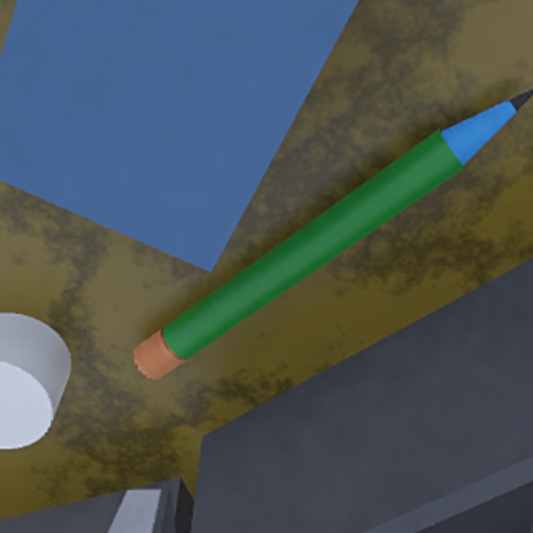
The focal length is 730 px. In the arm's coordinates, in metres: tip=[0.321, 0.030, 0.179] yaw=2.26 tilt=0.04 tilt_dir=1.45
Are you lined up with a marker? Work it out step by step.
Marker: at (323, 239)
Where the gripper would land: (319, 234)
Offset right in the picture ≈ 0.002 m
Offset up in the picture ≈ -0.001 m
Picture right, in the arm's axes = (cos(yaw), sin(yaw)) = (cos(2.26), sin(2.26)) = (-0.636, 0.772)
Picture up, in the arm's axes = (-sin(yaw), cos(yaw)) = (-0.772, -0.636)
Move = offset right * picture right + offset up * picture up = 0.002 * (-0.636, 0.772) + (-0.001) * (-0.772, -0.636) = (-0.001, 0.002) m
Goal = tip + move = (0.321, 0.030) + (-0.001, 0.002) = (0.320, 0.032) m
Distance to move = sqrt((-0.001)^2 + 0.002^2) = 0.002 m
Lined up (within 0.02 m)? 0.002 < 0.02, so yes
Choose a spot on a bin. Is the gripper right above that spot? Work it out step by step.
Bin: at (480, 434)
Where the gripper would land: (319, 234)
Offset right in the picture ≈ 0.039 m
Offset up in the picture ≈ -0.032 m
Picture right, in the arm's axes = (cos(yaw), sin(yaw)) = (cos(2.26), sin(2.26)) = (-0.636, 0.772)
Picture up, in the arm's axes = (-sin(yaw), cos(yaw)) = (-0.772, -0.636)
Move = offset right * picture right + offset up * picture up = 0.039 * (-0.636, 0.772) + (-0.032) * (-0.772, -0.636) = (0.000, 0.050) m
Goal = tip + move = (0.321, 0.030) + (0.000, 0.050) = (0.321, 0.080) m
Distance to move = sqrt(0.000^2 + 0.050^2) = 0.050 m
Lined up (within 0.02 m)? 0.050 >= 0.02, so no
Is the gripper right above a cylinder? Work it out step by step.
Cylinder: at (3, 382)
Where the gripper would land: (319, 234)
Offset right in the picture ≈ -0.091 m
Offset up in the picture ≈ -0.041 m
Picture right, in the arm's axes = (cos(yaw), sin(yaw)) = (cos(2.26), sin(2.26)) = (-0.636, 0.772)
Picture up, in the arm's axes = (-sin(yaw), cos(yaw)) = (-0.772, -0.636)
Move = offset right * picture right + offset up * picture up = -0.091 * (-0.636, 0.772) + (-0.041) * (-0.772, -0.636) = (0.090, -0.044) m
Goal = tip + move = (0.321, 0.030) + (0.090, -0.044) = (0.411, -0.014) m
Distance to move = sqrt(0.090^2 + (-0.044)^2) = 0.100 m
Lined up (within 0.02 m)? 0.100 >= 0.02, so no
